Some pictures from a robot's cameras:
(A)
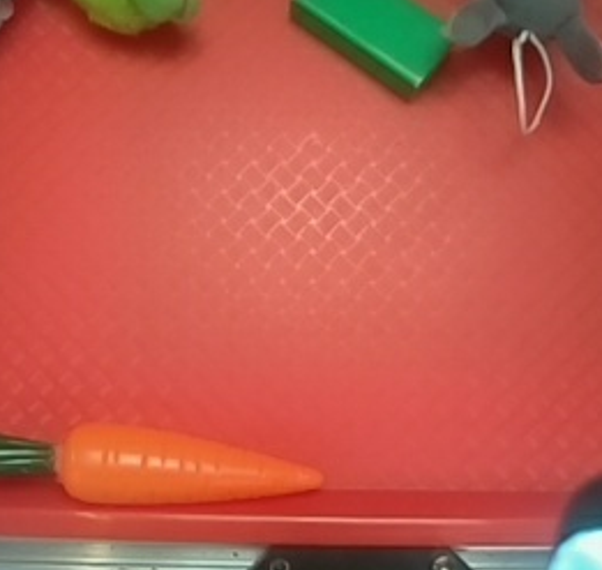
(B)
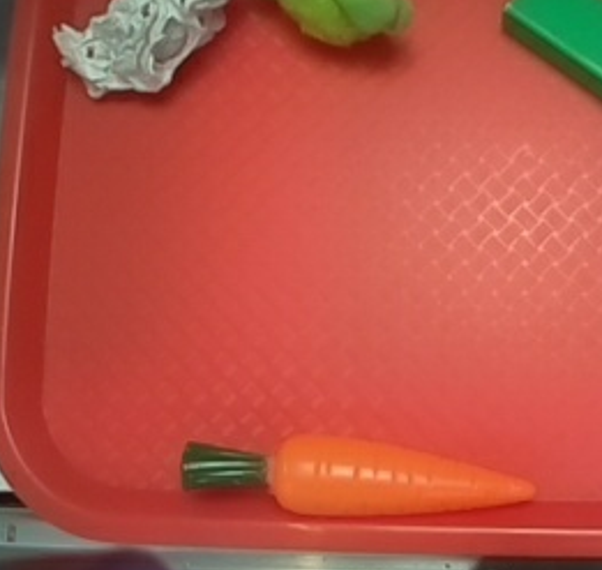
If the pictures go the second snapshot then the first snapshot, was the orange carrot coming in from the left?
no
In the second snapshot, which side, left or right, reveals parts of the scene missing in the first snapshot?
left
